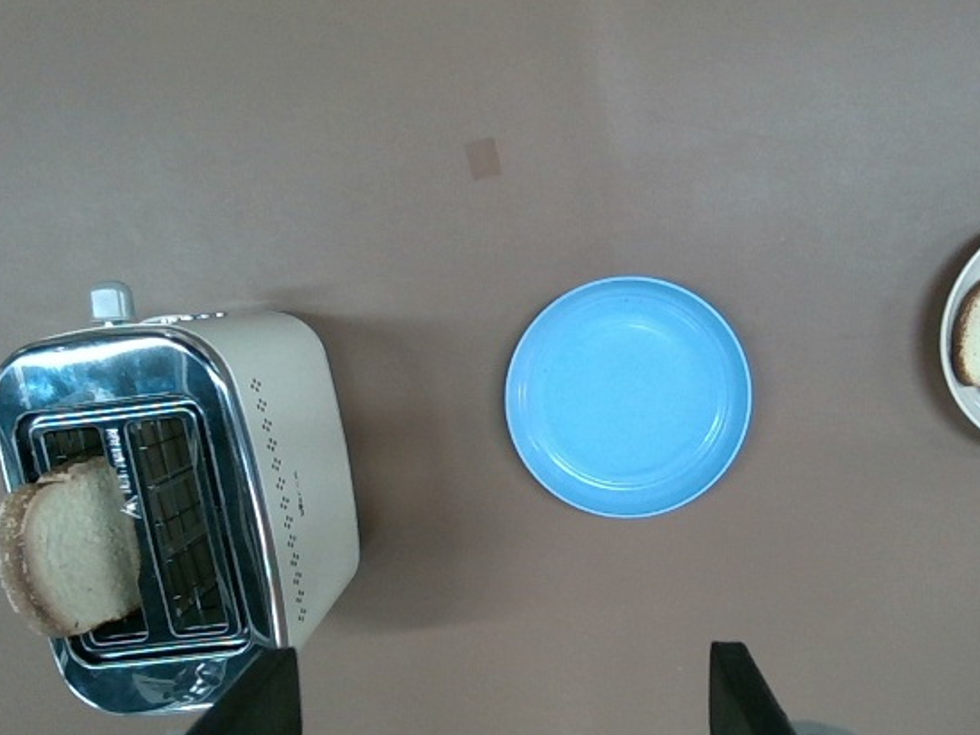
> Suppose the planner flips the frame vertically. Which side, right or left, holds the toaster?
left
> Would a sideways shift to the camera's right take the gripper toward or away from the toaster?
away from
